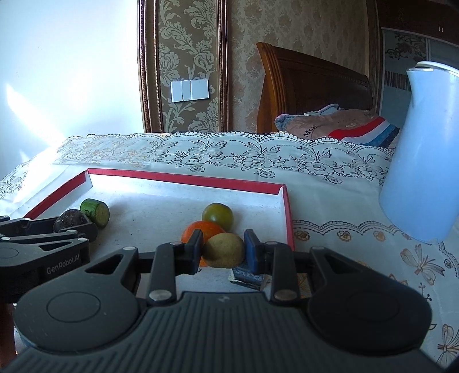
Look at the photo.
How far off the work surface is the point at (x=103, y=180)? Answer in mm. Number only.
16

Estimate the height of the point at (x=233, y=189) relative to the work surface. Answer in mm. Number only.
22

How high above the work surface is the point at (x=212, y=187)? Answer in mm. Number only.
22

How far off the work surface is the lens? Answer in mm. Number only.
162

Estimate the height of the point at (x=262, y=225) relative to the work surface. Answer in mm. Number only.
0

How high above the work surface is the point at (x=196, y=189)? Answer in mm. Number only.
18

